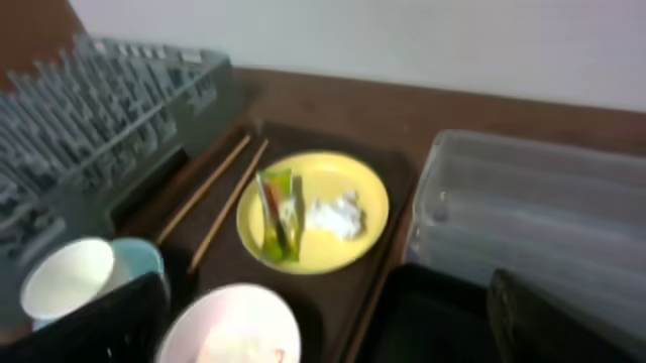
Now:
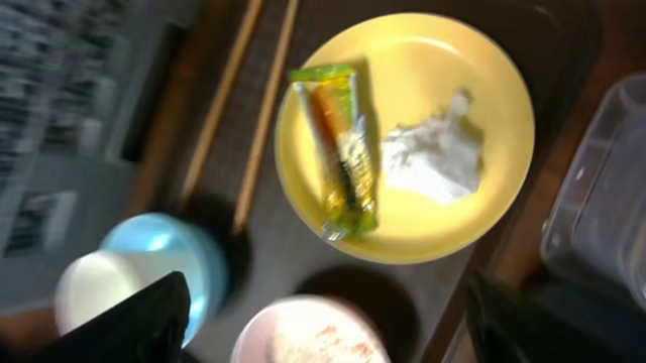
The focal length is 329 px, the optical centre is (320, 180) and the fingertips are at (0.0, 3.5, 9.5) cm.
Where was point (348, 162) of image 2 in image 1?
[283, 219]
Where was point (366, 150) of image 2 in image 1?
[296, 216]
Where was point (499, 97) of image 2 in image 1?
[372, 194]
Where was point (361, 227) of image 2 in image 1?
[288, 256]
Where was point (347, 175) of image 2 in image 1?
[282, 226]
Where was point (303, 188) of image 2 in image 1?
[250, 237]
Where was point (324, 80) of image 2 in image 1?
[275, 178]
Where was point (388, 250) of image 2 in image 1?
[304, 268]
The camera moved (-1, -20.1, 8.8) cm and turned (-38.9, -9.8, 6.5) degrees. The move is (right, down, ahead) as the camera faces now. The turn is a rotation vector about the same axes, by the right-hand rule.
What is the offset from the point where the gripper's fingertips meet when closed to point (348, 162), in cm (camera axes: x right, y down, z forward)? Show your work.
In image 1: (283, 219)
Lens distortion: small
With the camera's turn undone = (283, 219) rotated by (38.9, 9.8, -6.5) degrees = (331, -25)
Parallax in y = -25 - 162 = -187 px
Pixels from centre = -25 - 180 = -205 px
Depth = (focal length × move down - pixels from centre × move ahead) / parallax = (329 × (-20.1) - (-205) × 8.8) / (-187) = (-6612.9 - (-1804)) / (-187) = -4808.9 / (-187) = 25.7 cm
Right of the camera = (x - centre x) × depth / focal length = (348 - 320) × 25.7 / 329 = 2.2 cm
Down from the camera = (y - centre y) × depth / focal length = (162 - 180) × 25.7 / 329 = -1.4 cm
Offset = (right, down, depth) - fingertips = (2.2, -1.4, 25.7) - (0.0, 3.5, 9.5) = (2.2, -4.9, 16.2) cm
Would closing now pinch that exact spot? no
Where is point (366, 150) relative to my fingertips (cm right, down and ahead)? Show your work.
In image 1: (296, 216)
Lens distortion: small
With the camera's turn undone = (296, 216) rotated by (38.9, 9.8, -6.5) degrees = (346, -32)
Parallax in y = -32 - 150 = -182 px
Pixels from centre = -32 - 180 = -212 px
Depth = (focal length × move down - pixels from centre × move ahead) / parallax = (329 × (-20.1) - (-212) × 8.8) / (-182) = (-6612.9 - (-1865.6)) / (-182) = -4747.3 / (-182) = 26.1 cm
Right of the camera = (x - centre x) × depth / focal length = (366 - 320) × 26.1 / 329 = 3.6 cm
Down from the camera = (y - centre y) × depth / focal length = (150 - 180) × 26.1 / 329 = -2.4 cm
Offset = (right, down, depth) - fingertips = (3.6, -2.4, 26.1) - (0.0, 3.5, 9.5) = (3.6, -5.9, 16.6) cm
Would closing now pinch that exact spot? no
